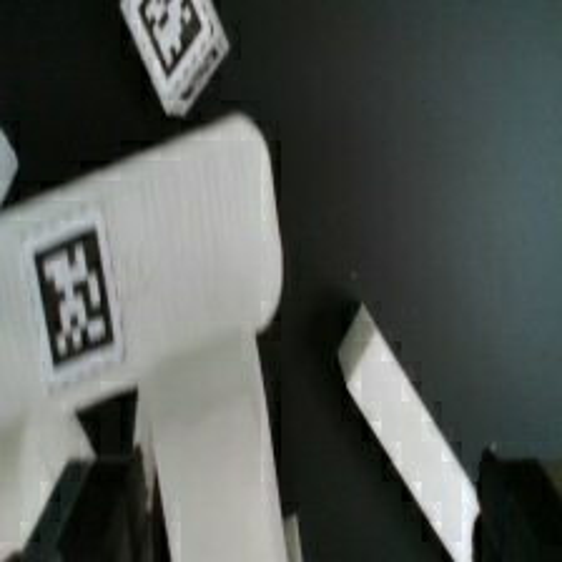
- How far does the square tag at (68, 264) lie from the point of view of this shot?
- Approximately 0.120 m.
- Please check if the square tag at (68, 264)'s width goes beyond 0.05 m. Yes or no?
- No
